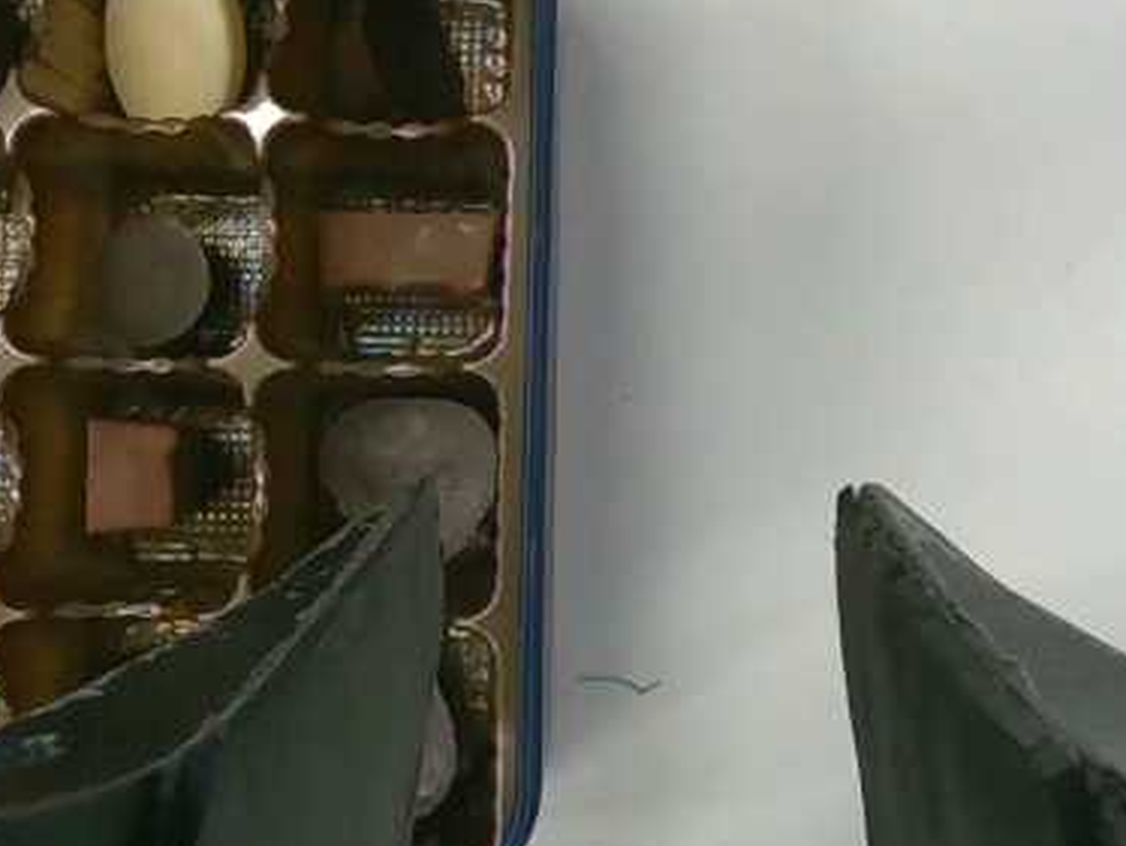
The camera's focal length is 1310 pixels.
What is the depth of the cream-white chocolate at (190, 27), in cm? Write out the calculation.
Actual span ≈ 2.5 cm
Opposite edges: (106, 27), (242, 27)
Span in the image = 242 - 106 = 136 px
Depth = focal length × actual span / span in the image = 1310 × 2.5 / 136 = 24.1 cm
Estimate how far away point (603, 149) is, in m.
0.275
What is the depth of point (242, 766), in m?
0.076
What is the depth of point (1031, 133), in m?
0.279
